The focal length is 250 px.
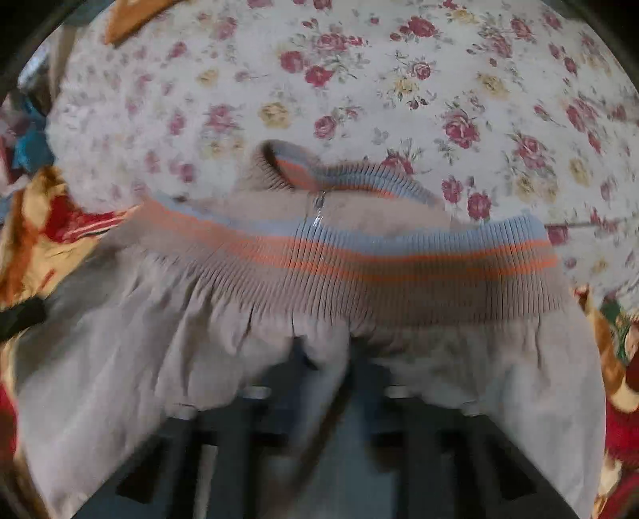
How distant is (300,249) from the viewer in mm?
127

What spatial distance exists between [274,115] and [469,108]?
5.77 inches

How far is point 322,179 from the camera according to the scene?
0.153 metres

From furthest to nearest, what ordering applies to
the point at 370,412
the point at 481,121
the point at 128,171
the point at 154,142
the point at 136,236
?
the point at 128,171
the point at 154,142
the point at 136,236
the point at 481,121
the point at 370,412

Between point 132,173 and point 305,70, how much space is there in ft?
0.793

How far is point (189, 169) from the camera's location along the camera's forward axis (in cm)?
19.7

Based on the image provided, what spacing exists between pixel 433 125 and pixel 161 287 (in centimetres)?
20.4

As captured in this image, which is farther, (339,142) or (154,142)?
(154,142)

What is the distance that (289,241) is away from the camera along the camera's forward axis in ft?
0.430

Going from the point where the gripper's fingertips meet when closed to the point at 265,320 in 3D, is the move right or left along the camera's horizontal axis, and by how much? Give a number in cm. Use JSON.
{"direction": "left", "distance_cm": 2.9}

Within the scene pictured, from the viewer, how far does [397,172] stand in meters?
0.148

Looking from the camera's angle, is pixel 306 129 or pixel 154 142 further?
pixel 154 142

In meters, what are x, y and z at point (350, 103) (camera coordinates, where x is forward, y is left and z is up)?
(0.141, -0.020, 0.127)

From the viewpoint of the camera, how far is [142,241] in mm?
153

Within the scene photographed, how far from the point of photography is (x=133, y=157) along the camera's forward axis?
0.685 feet

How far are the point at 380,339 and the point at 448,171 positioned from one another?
12.3cm

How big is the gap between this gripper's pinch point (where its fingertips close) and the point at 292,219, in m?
0.077

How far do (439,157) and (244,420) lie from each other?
181 mm

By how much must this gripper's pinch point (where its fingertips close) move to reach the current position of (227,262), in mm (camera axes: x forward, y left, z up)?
(2, 55, 48)

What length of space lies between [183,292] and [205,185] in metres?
0.130

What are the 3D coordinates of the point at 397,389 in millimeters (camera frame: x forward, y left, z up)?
(77, -26, -37)

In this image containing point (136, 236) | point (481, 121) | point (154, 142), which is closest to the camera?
point (481, 121)

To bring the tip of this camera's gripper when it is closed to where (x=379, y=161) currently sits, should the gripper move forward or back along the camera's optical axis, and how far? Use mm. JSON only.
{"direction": "forward", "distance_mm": 22}

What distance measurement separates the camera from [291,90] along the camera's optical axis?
0.479ft

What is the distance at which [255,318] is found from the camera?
118 mm

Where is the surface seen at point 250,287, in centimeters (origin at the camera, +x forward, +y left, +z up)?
(12.4, 3.7, -0.2)
